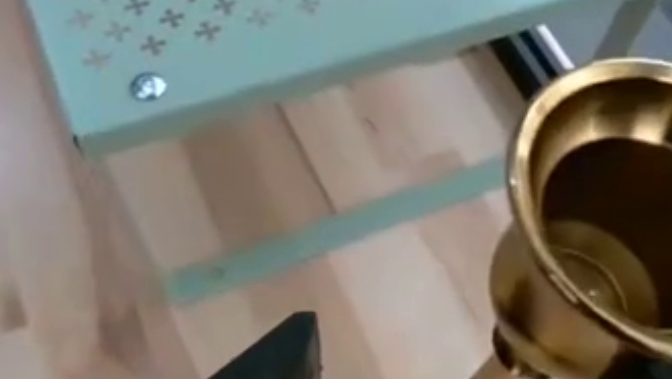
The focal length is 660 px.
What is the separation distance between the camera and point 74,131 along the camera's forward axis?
18.8 centimetres

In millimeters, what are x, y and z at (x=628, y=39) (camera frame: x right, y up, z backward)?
(125, 64, -276)

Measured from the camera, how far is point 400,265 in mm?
327

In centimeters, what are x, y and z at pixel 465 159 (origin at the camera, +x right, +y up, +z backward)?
(7.2, 1.6, -36.1)

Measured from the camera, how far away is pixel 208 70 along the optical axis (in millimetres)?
203

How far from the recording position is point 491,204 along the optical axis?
0.35m

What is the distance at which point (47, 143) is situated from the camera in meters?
0.34

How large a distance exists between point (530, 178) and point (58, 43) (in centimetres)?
16.5

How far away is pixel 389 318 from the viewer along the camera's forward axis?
312 mm

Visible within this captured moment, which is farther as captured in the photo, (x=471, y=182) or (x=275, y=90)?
(x=471, y=182)

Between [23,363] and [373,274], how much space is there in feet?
0.52

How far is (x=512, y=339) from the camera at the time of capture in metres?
0.09

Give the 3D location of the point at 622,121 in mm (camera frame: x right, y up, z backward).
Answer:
(41, 10, -92)

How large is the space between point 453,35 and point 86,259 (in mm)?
199

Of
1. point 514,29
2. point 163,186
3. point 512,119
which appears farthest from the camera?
point 512,119

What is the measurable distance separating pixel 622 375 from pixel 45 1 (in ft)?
0.64

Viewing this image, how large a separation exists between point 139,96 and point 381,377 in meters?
0.17

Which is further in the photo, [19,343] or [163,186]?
[163,186]

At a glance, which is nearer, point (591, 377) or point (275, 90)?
point (591, 377)

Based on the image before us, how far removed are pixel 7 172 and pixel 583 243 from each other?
30.7 cm

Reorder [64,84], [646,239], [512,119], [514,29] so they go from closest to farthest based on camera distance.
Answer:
[646,239] → [64,84] → [514,29] → [512,119]

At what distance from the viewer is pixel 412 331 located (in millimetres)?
310

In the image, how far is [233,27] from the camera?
0.21m
